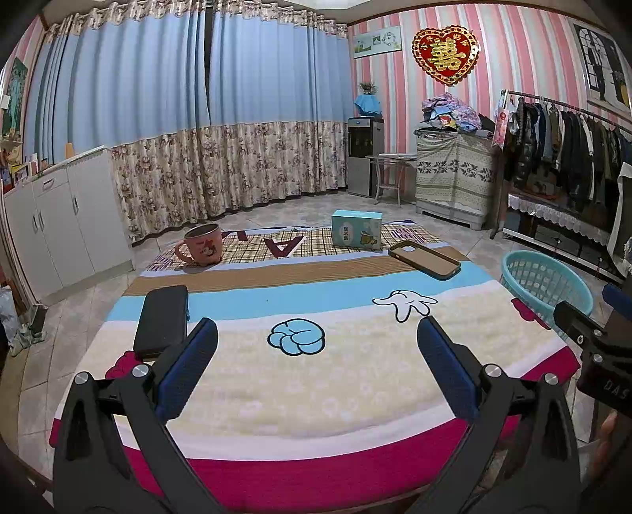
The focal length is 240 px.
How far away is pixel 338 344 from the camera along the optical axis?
0.279m

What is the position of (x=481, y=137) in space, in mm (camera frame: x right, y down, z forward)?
(1408, -971, 1552)

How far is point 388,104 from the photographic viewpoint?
259.1 centimetres

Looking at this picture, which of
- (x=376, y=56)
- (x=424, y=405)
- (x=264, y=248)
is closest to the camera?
(x=424, y=405)

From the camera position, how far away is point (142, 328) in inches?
10.68

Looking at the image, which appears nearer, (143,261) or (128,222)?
(143,261)

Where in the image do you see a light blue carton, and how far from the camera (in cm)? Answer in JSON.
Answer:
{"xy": [356, 229], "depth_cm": 51.7}

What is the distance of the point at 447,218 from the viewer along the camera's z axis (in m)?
2.116

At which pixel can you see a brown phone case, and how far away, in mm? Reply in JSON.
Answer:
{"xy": [425, 259], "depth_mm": 459}

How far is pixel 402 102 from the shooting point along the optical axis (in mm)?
2439

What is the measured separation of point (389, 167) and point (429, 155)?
0.720 m

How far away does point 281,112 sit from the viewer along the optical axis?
7.948 feet

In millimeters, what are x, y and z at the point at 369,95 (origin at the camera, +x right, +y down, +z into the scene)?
(673, -1977, 2585)

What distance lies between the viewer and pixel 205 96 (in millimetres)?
1823

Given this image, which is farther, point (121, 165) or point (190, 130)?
point (190, 130)

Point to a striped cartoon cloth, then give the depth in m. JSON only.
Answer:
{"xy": [316, 380], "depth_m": 0.231}

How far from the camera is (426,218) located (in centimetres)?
220.2

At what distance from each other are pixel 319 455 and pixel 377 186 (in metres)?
2.961

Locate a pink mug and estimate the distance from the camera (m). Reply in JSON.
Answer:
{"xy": [202, 244], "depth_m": 0.444}

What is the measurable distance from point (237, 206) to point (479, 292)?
8.266 ft

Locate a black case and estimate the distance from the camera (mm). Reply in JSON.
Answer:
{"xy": [162, 320], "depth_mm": 291}

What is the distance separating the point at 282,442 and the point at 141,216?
2.360m
